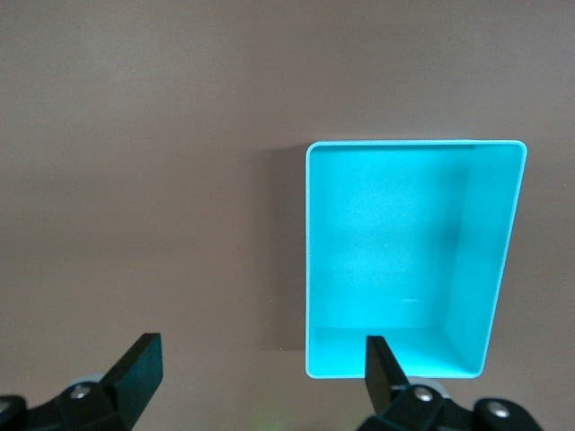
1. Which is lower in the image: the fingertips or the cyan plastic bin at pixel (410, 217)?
the fingertips
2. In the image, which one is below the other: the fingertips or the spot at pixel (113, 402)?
the spot at pixel (113, 402)
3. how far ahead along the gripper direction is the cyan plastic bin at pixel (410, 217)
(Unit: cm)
34.8
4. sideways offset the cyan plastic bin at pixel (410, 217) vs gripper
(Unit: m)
0.191 right
